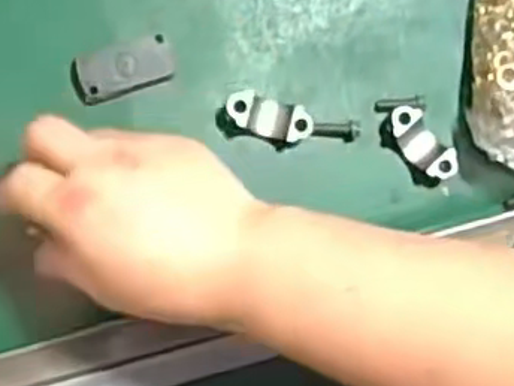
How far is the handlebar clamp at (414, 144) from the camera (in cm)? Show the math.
Opposite edges: (380, 107), (443, 184)
Actual size ≈ 5.1 cm
Size in the image = √((443 − 380)² + (184 − 107)²) = 99 px
Focal length ≈ 910 px
Distance from the camera = focal length × actual size / size in the image = 910 × 5.1 / 99 = 46.9 cm
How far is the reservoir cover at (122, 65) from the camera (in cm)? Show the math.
Opposite edges: (72, 86), (172, 52)
Actual size ≈ 5.2 cm
Size in the image = √((172 − 72)² + (86 − 52)²) = 106 px
Distance from the camera = focal length × actual size / size in the image = 910 × 5.2 / 106 = 44.6 cm
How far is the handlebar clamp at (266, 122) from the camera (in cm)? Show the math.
Opposite edges: (221, 106), (313, 133)
Actual size ≈ 4.8 cm
Size in the image = √((313 − 221)² + (133 − 106)²) = 96 px
Distance from the camera = focal length × actual size / size in the image = 910 × 4.8 / 96 = 45.5 cm
